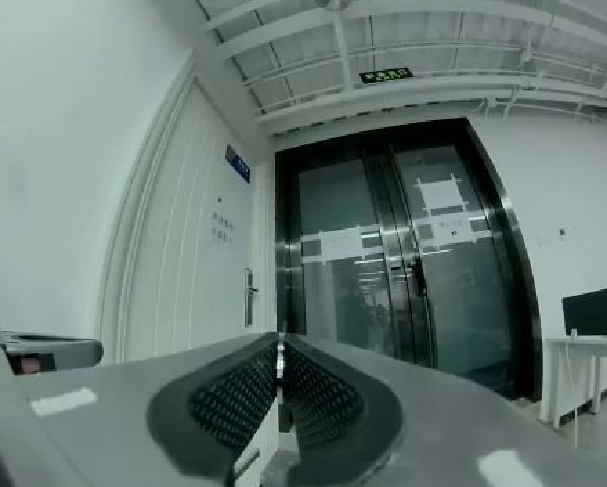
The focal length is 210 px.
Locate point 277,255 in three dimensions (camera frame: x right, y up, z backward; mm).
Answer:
(-201, -91, -1581)

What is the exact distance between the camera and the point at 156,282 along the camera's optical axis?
0.60 meters

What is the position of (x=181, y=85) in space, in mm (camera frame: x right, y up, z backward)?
(-521, 684, -674)

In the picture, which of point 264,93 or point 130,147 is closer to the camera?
point 130,147

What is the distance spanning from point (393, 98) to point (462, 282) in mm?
1500

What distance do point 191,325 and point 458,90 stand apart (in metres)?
2.38

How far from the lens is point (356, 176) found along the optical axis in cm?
174.8

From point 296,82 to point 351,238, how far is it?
133.3cm

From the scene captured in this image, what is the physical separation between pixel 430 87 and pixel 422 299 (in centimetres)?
156.9

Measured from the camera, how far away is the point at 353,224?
1622 mm

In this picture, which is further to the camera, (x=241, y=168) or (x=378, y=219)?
(x=378, y=219)

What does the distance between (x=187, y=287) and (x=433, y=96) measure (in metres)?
2.13

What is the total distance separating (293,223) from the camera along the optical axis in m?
1.76

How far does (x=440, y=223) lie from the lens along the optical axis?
4.705ft

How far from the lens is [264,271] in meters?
1.32

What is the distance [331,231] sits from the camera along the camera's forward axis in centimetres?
165.8

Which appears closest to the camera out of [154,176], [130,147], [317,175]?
[130,147]

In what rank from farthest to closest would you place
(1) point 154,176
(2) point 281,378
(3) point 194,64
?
1. (3) point 194,64
2. (1) point 154,176
3. (2) point 281,378

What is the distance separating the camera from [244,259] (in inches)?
46.55

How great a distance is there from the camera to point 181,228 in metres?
0.74

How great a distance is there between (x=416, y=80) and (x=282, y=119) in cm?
113.0

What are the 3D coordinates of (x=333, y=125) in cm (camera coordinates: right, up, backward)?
(30.5, 113.8, -182.8)
